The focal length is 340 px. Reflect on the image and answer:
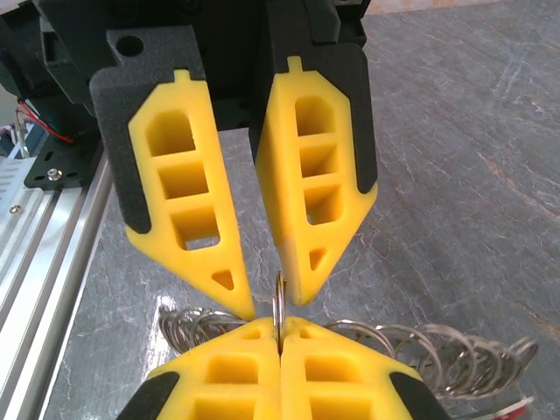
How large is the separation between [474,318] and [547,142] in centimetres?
23.4

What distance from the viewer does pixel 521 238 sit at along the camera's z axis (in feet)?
0.952

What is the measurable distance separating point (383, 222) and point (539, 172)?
0.560 ft

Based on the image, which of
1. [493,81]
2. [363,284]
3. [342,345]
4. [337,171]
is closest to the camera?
[342,345]

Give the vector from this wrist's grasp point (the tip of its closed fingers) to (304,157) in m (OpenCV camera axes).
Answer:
(0.006, -0.049, 0.002)

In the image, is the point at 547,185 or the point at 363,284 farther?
the point at 547,185

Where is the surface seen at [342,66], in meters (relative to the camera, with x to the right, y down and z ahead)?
(0.016, -0.038, 0.093)

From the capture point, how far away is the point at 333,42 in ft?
0.303

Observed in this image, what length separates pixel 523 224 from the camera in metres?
0.298

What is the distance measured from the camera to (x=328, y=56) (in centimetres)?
9.2

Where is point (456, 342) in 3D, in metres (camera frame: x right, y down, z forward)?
(0.119, 0.094, 0.235)

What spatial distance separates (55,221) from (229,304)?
328mm

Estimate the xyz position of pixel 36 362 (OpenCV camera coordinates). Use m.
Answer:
(-0.185, 0.116, 0.253)

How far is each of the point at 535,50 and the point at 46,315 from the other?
0.660 m

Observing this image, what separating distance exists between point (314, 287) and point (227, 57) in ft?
0.243

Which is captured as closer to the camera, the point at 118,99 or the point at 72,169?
the point at 118,99

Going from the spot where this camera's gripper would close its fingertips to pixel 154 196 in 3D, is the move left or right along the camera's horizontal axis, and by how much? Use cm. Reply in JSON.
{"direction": "left", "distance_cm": 3.1}

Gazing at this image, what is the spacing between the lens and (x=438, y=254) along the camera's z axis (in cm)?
28.6

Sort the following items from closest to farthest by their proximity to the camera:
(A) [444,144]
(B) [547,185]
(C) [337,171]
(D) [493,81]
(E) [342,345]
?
1. (E) [342,345]
2. (C) [337,171]
3. (B) [547,185]
4. (A) [444,144]
5. (D) [493,81]

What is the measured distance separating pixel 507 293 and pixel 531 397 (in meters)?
0.072

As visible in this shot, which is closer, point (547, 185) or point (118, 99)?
point (118, 99)

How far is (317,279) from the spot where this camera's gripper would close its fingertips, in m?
0.018

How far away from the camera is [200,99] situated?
84 mm

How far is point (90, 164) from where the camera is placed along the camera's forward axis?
0.372 m

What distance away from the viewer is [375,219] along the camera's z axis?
12.32 inches

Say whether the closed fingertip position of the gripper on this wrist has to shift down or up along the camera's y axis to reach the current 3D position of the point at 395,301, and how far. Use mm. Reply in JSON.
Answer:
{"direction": "down", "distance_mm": 38}

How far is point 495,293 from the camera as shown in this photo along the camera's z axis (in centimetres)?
26.1
